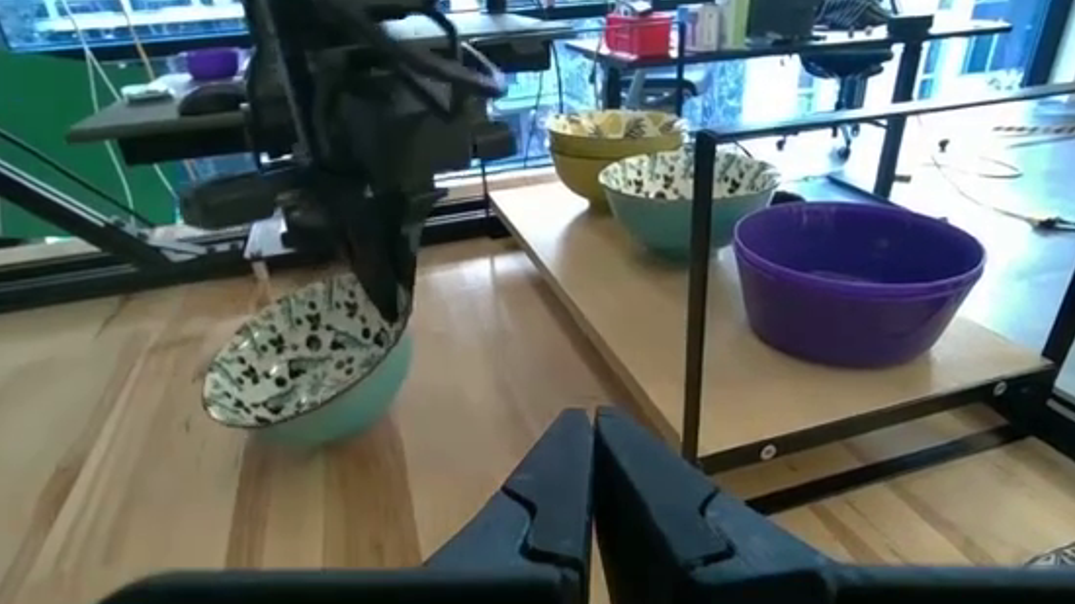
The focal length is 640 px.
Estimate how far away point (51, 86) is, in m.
2.406
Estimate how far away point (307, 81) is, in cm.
30.0
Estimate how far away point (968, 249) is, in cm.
31.0
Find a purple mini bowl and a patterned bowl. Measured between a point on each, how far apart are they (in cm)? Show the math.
Purple mini bowl: at (812, 282), depth: about 29.4 cm
Patterned bowl: at (599, 139), depth: about 48.6 cm
Gap in the image plane: about 14.5 cm
Depth gap = 48.6 - 29.4 = 19.2 cm
Total distance = sqrt(gap in the image plane^2 + depth gap^2) = sqrt(14.5^2 + 19.2^2) = 24.1 cm
